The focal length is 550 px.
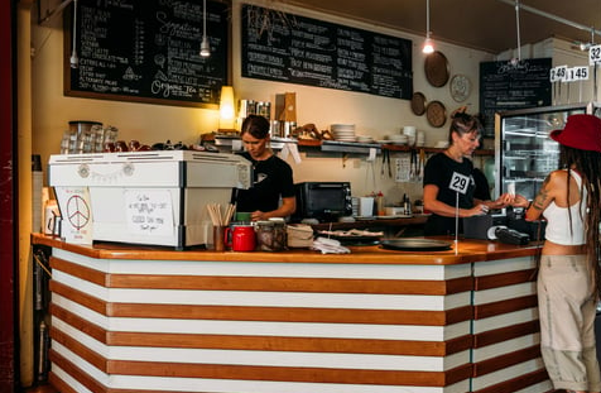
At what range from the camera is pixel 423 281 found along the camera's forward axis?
2526 millimetres

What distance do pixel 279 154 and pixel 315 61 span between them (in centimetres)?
112

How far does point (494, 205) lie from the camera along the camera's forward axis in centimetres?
334

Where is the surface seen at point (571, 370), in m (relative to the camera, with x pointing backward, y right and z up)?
(-2.83, 1.38, -0.89)

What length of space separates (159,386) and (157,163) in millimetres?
1087

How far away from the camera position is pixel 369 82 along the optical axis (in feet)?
19.3

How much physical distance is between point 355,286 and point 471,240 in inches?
42.7

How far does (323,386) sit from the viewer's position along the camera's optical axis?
2.58 m

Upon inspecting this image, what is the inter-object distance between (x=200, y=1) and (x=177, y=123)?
1.03 meters

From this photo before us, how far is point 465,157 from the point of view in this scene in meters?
3.94

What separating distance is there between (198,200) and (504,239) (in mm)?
1703

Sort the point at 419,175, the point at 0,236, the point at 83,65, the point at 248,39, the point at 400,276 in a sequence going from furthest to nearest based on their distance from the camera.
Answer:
the point at 419,175 > the point at 248,39 > the point at 83,65 > the point at 0,236 > the point at 400,276

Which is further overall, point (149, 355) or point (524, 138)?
point (524, 138)

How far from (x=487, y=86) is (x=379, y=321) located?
5060mm

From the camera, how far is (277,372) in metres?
2.59

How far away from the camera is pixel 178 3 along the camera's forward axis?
4.44 m

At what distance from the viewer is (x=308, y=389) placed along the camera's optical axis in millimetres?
2585

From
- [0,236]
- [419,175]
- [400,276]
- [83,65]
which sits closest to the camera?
[400,276]

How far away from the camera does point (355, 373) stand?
101 inches

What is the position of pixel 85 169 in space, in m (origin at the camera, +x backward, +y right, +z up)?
(-2.94, -1.16, 0.14)

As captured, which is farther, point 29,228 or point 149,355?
point 29,228

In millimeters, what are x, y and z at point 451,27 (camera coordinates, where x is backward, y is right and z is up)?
(-6078, 1642, 1842)

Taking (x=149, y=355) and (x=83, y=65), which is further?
(x=83, y=65)
